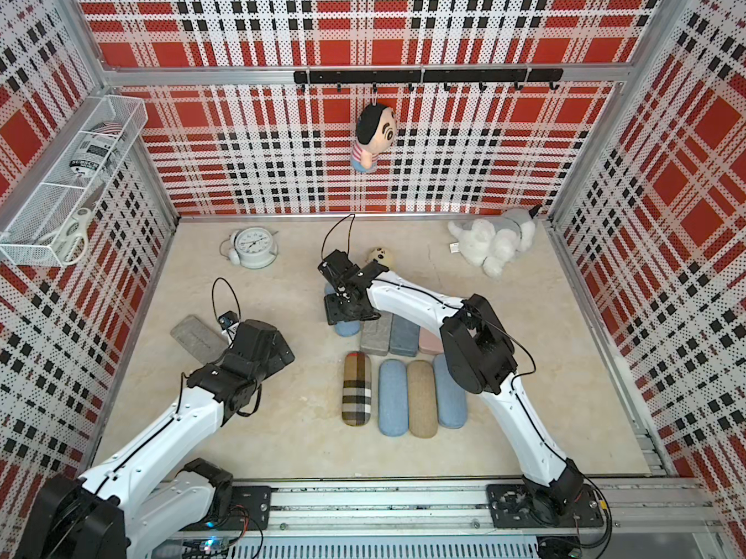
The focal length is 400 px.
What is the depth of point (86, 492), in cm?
42.2
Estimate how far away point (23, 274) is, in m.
0.708
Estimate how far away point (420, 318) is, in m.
0.660
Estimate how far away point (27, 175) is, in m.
0.715
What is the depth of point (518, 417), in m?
0.623
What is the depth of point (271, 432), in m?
0.846
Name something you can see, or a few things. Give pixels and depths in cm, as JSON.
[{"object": "grey marble teal-lined case", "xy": [201, 338], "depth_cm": 94.6}, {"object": "cartoon boy doll", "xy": [376, 121], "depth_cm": 92.1}, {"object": "white plush toy", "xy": [490, 243], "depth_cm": 105.7}, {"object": "white scissors", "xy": [71, 238], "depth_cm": 68.2}, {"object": "white alarm clock", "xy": [247, 247], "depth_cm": 111.0}]
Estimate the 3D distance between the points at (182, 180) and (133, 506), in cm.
91.5
